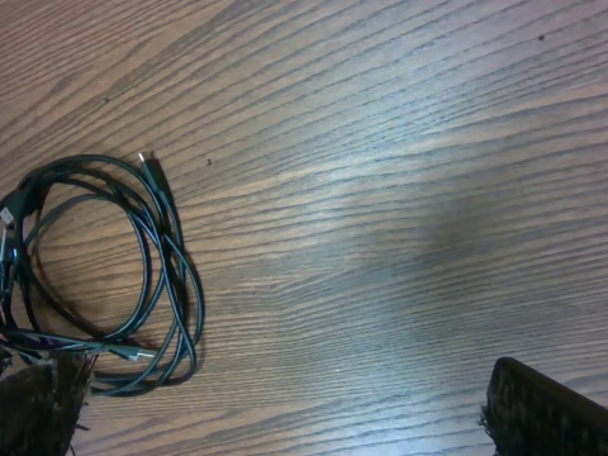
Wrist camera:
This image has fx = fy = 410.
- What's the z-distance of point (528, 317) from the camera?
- About 25.1 centimeters.
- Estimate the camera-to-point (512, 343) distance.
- About 25.6 centimeters.
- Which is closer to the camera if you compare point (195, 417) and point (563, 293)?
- Point (563, 293).
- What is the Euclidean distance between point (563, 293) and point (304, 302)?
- About 15.8 centimeters.
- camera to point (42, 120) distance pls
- About 32.4 centimeters.
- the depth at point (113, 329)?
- About 33.5 centimeters.
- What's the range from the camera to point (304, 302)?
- About 28.7 centimeters.
